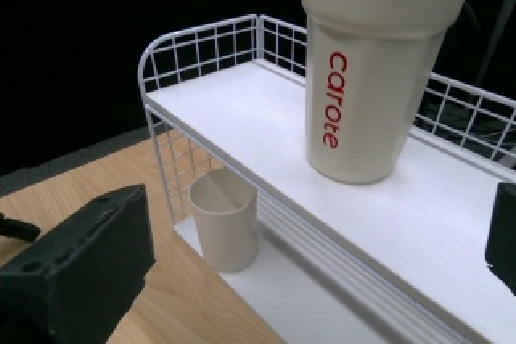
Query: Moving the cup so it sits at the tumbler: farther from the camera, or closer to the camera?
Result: Closer.
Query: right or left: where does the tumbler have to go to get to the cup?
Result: Left.
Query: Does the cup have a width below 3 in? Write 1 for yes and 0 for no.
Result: 1
